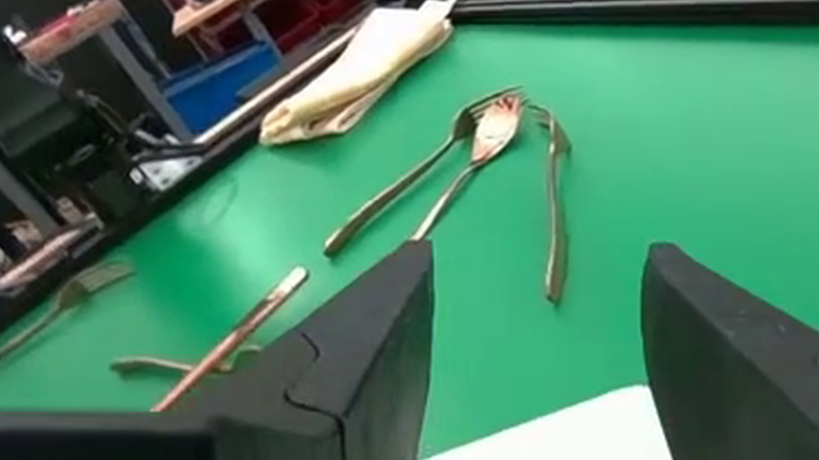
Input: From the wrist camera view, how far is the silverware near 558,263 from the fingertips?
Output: 236 mm
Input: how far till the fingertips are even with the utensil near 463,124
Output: 384 mm
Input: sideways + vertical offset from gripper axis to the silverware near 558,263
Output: 31 mm to the right / 118 mm down
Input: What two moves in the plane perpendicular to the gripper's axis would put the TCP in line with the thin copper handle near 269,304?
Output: 133 mm to the left / 189 mm down
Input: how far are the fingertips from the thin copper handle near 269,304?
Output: 359 mm
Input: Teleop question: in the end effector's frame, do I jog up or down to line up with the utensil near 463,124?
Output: down
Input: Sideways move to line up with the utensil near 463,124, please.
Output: 16 mm to the left
